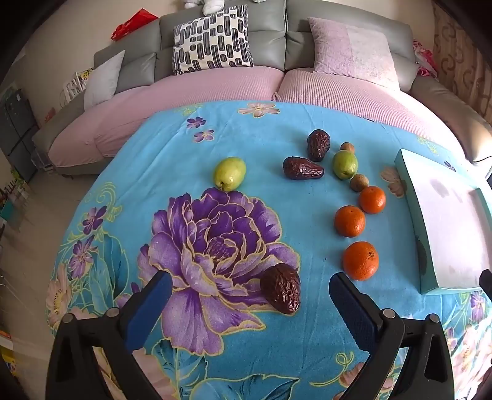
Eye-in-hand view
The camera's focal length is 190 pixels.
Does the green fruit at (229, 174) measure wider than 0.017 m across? yes
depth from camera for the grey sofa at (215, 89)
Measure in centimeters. approximately 48 cm
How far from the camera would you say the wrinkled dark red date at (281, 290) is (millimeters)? approximately 145 mm
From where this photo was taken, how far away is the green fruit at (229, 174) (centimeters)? approximately 22 cm
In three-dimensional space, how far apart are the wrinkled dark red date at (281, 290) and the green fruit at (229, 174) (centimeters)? approximately 15 cm
